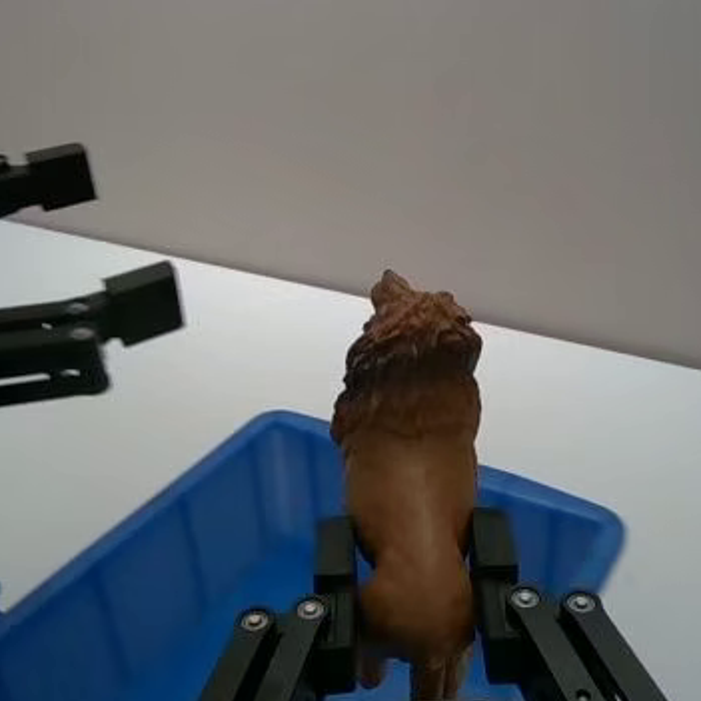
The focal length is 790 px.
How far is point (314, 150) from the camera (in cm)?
63.8
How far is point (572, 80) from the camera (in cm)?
51.5
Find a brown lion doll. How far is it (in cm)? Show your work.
Position in the image: (408, 438)
Endpoints: (346, 483), (475, 487)
Apparent span = sqrt((475 - 346)^2 + (487 - 483)^2) = 129 px
Actual span: about 2.8 cm
Distance from the camera = focal length * actual span / apparent span = 790 * 2.8 / 129 = 17.1 cm
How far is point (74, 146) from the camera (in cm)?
26.0
